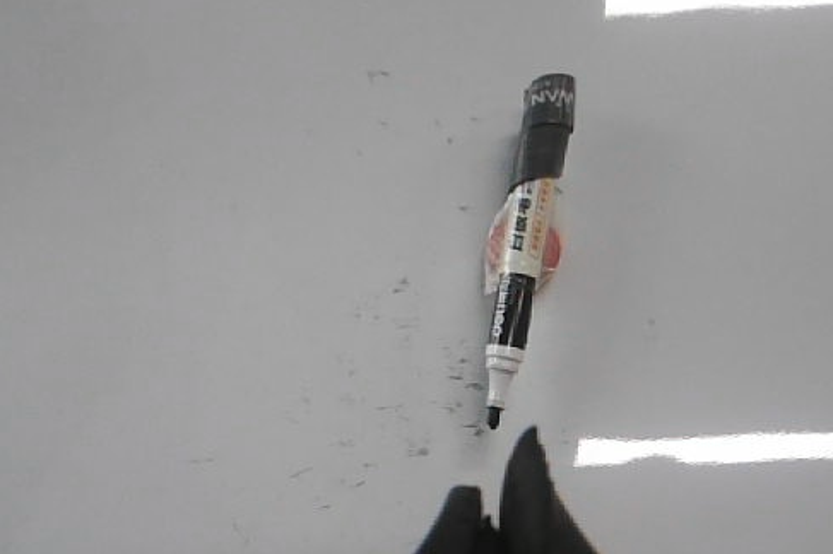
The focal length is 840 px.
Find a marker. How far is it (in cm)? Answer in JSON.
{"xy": [548, 100], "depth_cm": 32.6}
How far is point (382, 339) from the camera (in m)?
0.340
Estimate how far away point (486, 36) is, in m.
0.365
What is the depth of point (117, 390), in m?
0.339
